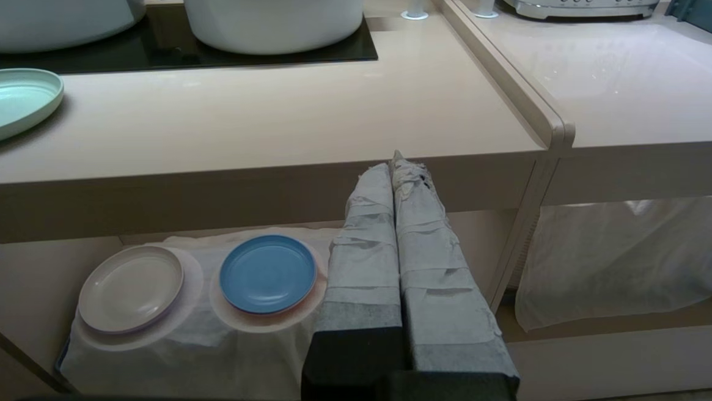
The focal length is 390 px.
<question>I want to know how far the counter at (271, 120) is from the cream plate at (130, 288).</question>
<answer>52.3 centimetres</answer>
<question>Compute the depth of the counter at (271, 120) in camera coordinates.</question>
<answer>48.7 centimetres</answer>
<question>Say the depth of point (519, 227).</question>
<answer>53.9 centimetres</answer>
